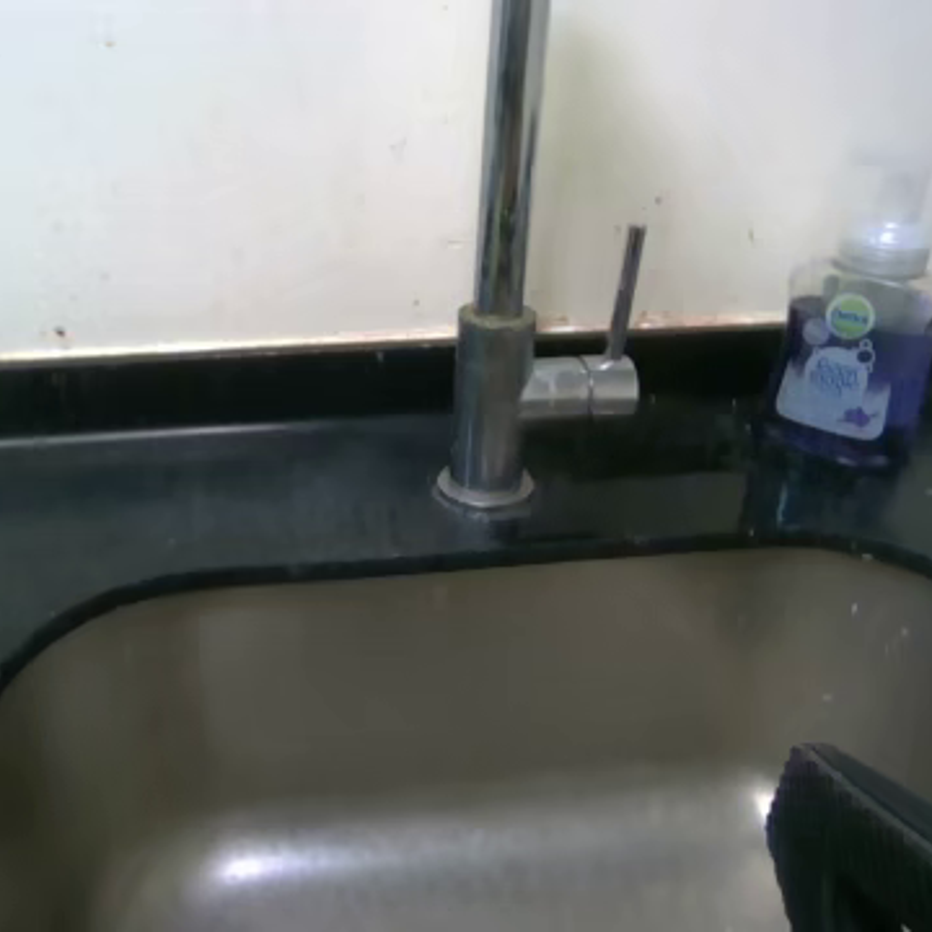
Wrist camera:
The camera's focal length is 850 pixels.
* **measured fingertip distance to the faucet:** 13.1 inches.
